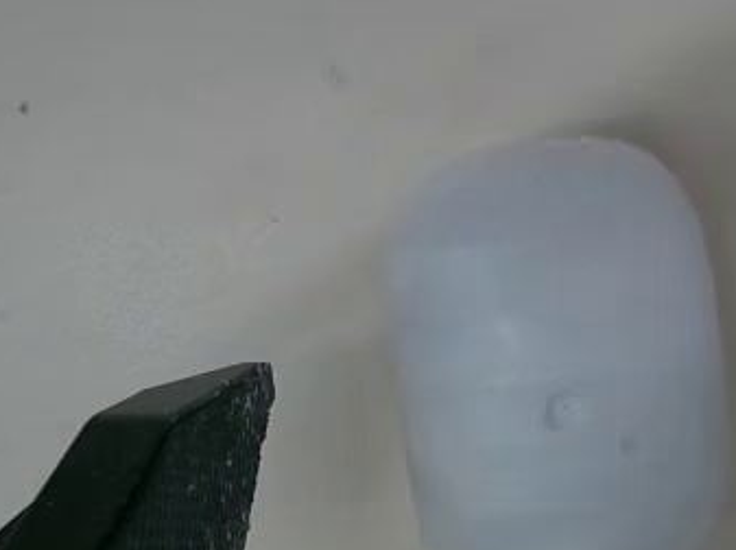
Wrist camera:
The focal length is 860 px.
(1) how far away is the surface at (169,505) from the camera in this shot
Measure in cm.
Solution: It's about 7.3 cm away.
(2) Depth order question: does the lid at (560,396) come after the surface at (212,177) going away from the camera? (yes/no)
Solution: No
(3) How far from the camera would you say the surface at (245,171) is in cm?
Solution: 12.8 cm.
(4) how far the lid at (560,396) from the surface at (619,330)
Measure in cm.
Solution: My estimate is 1.0 cm.
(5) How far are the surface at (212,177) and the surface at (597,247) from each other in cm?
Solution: About 6.1 cm apart.
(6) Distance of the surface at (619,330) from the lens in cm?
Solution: I'd estimate 8.9 cm.
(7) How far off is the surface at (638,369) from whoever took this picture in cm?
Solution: It's about 8.9 cm away.
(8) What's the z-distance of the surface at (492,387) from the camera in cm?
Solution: I'd say 9.1 cm.
